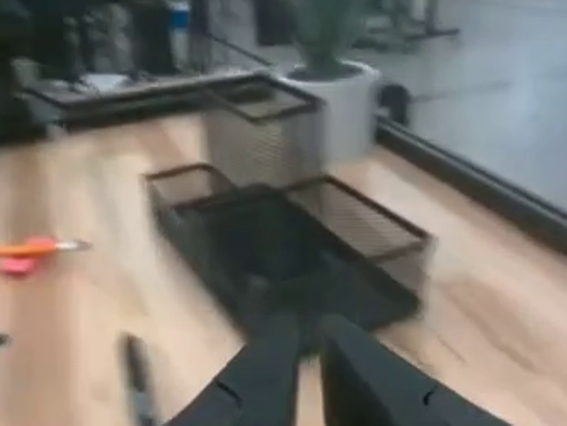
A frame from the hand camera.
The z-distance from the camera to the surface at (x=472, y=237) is 0.404 metres.
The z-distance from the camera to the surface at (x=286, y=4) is 0.494 metres.
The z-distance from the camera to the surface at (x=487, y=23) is 4.876 metres.
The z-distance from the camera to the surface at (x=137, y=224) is 0.438 metres.
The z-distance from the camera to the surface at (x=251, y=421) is 0.063 metres.
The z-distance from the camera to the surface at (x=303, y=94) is 0.382 metres.
